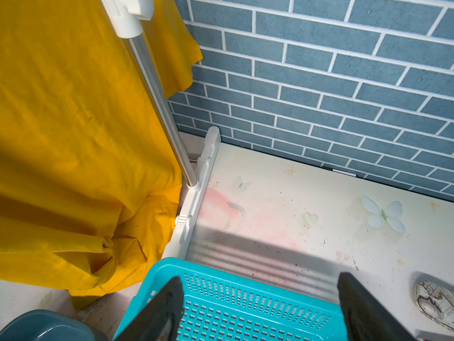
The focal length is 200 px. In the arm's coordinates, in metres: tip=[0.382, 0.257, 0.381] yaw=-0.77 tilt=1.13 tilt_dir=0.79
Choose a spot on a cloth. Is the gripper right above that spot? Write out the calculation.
Cloth: at (72, 171)
Where the gripper would land: (249, 323)
Gap right in the image ≈ -0.229 m
Gap up in the image ≈ 0.131 m
Image right, in the arm's axes = (cos(yaw), sin(yaw)) = (cos(-0.77), sin(-0.77)) = (0.718, -0.696)
Image up, in the arm's axes = (-sin(yaw), cos(yaw)) = (0.696, 0.718)
Move = gap right * image right + gap up * image up = -0.229 * (0.718, -0.696) + 0.131 * (0.696, 0.718) = (-0.073, 0.253) m
New position = tip + move = (0.382, 0.257) + (-0.073, 0.253) = (0.309, 0.510) m
Length of the move = sqrt((-0.073)^2 + 0.253^2) = 0.263 m
Lined up (within 0.02 m)? 0.263 >= 0.02, so no
